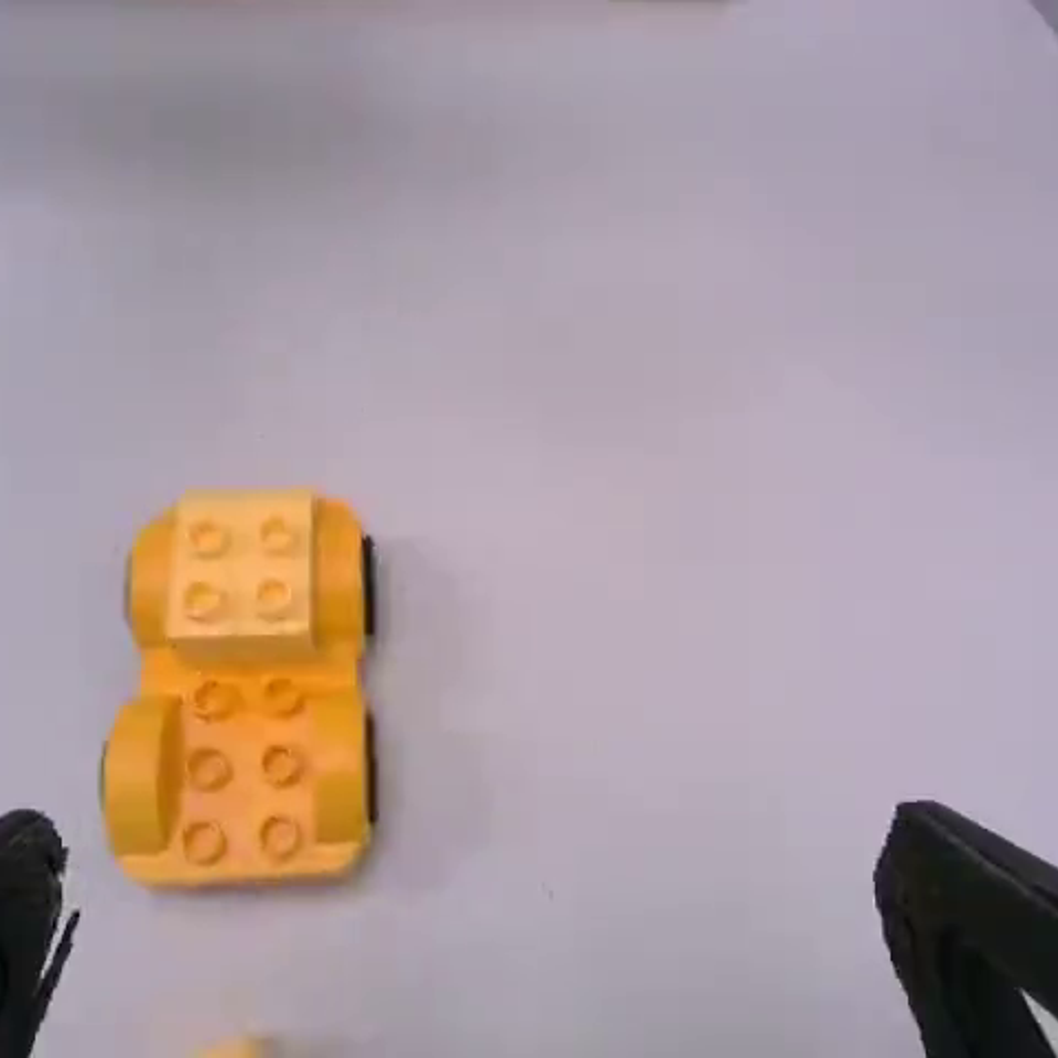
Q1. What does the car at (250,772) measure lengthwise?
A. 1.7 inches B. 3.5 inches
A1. B

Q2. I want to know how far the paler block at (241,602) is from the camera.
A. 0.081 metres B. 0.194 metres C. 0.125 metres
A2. B

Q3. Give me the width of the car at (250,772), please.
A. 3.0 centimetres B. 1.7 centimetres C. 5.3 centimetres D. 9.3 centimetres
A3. C

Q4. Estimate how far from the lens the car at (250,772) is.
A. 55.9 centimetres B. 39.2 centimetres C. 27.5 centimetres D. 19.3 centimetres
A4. D

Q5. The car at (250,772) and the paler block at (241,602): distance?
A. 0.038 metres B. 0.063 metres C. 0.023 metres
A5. A

